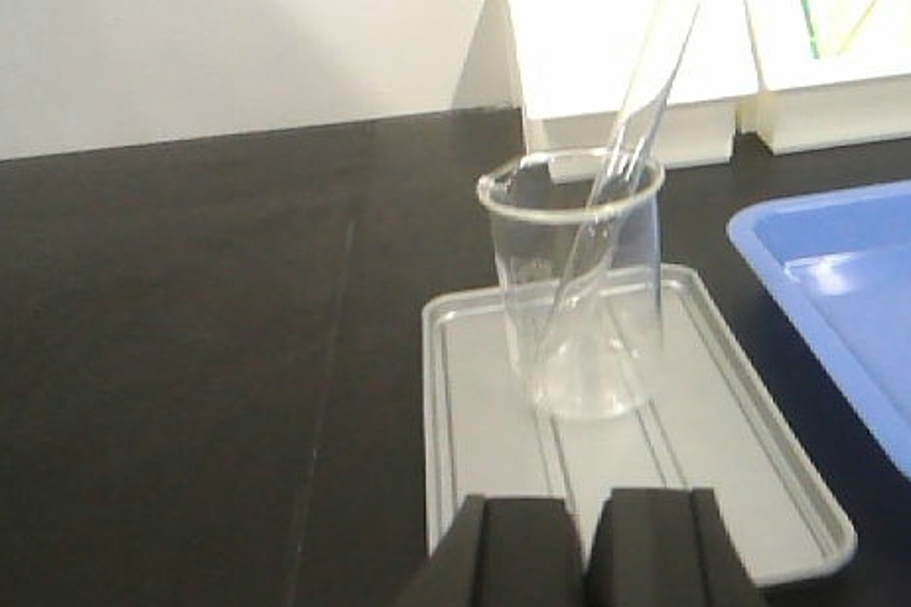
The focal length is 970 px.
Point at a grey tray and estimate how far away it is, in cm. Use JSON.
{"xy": [712, 430], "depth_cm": 40.3}
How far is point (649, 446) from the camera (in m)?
0.40
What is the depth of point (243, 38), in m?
0.80
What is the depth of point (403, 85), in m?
0.84
